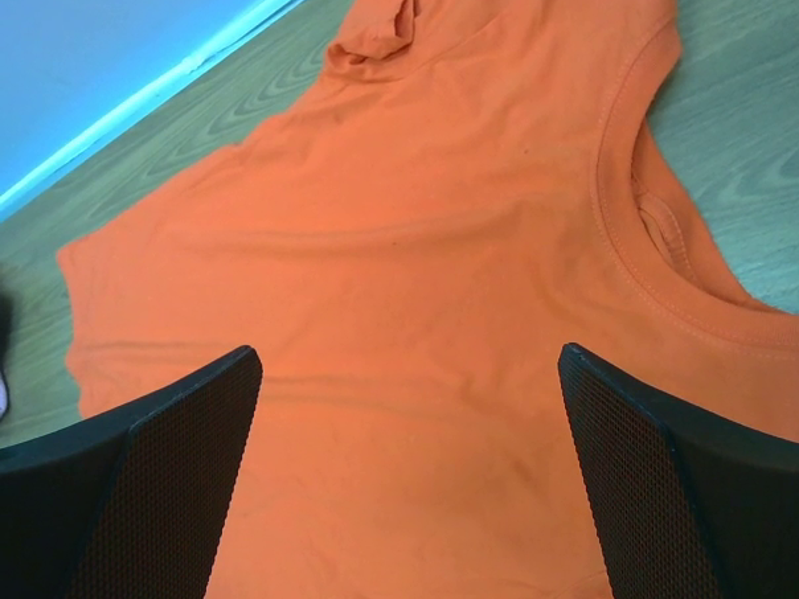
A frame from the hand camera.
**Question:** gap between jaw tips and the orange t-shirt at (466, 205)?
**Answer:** 214 mm.

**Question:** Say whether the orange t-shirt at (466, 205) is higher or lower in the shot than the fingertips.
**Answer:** Higher.

